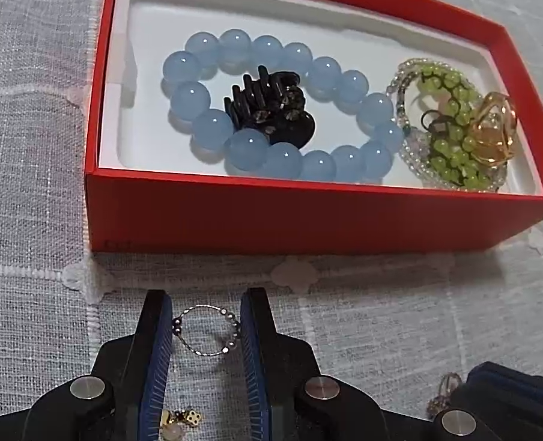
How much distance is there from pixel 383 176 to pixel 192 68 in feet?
0.229

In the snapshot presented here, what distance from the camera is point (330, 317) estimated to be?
0.157 meters

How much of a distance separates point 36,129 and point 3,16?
6.7 centimetres

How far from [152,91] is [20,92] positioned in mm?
65

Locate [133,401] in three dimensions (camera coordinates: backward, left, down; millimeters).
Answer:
(-77, 25, 35)

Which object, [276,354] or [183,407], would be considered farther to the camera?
[183,407]

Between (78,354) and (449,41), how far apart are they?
0.195 metres

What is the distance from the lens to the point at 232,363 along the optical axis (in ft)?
0.452

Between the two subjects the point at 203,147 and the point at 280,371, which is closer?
the point at 280,371

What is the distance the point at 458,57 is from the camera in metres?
0.182

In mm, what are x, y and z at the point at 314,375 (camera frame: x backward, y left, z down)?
(-90, -10, 33)

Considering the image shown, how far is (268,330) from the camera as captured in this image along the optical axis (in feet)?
0.338

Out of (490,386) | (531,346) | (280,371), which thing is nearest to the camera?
(280,371)

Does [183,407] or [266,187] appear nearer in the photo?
[266,187]

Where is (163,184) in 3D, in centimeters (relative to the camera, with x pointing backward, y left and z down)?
(-9.7, 2.4, -0.8)

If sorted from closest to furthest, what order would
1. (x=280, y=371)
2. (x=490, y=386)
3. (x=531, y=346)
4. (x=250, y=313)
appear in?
1. (x=280, y=371)
2. (x=250, y=313)
3. (x=490, y=386)
4. (x=531, y=346)

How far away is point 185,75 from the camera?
12.5 centimetres

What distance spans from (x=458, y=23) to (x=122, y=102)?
154 millimetres

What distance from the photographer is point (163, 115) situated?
0.400ft

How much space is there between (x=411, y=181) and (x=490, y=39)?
3.89 inches

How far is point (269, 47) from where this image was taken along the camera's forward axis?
0.455 feet

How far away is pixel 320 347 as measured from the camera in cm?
15.0

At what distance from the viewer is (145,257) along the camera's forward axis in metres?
0.142
